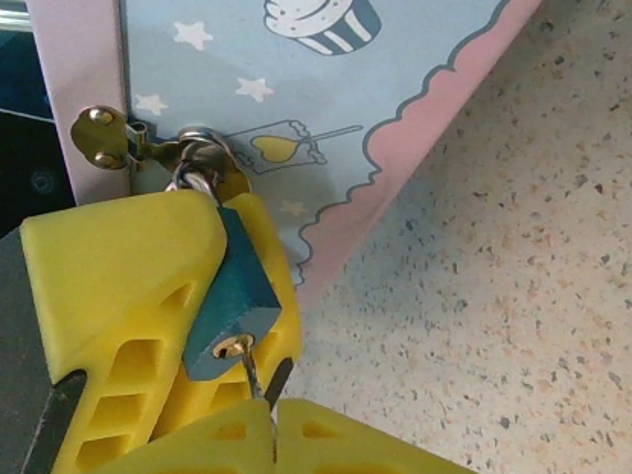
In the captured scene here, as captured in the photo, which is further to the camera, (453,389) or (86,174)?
(453,389)

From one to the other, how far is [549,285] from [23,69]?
78.9 centimetres

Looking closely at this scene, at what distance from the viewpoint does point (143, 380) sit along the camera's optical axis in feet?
0.36

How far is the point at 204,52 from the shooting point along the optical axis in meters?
0.10

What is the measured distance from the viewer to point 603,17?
0.14 meters

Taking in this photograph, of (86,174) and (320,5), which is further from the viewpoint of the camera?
(86,174)

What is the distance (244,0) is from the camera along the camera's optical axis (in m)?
0.09

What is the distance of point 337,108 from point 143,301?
4.8 centimetres

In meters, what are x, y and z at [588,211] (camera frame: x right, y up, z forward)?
(0.066, 0.006, 0.150)

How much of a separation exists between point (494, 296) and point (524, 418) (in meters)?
0.03

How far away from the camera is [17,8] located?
29.35 inches

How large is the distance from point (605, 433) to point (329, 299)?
0.15m

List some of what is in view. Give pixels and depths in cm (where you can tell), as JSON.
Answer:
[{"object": "key", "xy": [253, 372], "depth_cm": 11.9}, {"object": "cupcake", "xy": [322, 8], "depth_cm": 9.2}, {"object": "pale blue tin", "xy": [433, 67]}, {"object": "padlock", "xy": [230, 304], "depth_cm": 10.5}]

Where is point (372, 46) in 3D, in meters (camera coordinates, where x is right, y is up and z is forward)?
(0.009, 0.031, 0.098)

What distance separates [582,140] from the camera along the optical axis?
0.494 ft

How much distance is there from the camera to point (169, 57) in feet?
0.33

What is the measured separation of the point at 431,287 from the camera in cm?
20.9

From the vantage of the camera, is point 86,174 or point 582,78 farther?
point 582,78
